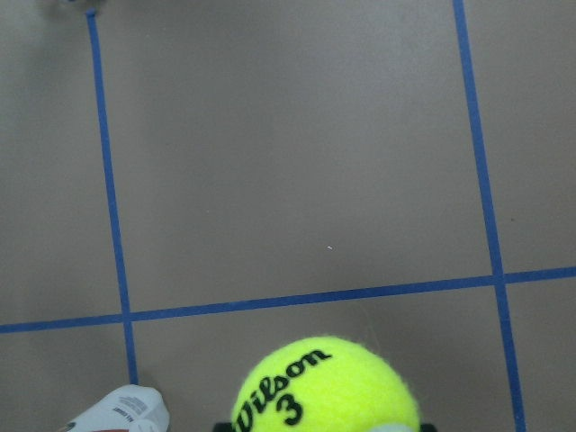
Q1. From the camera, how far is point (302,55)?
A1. 447 millimeters.

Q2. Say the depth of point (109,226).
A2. 475 millimeters.

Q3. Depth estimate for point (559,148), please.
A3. 405 millimeters.

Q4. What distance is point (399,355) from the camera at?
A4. 421 millimeters.

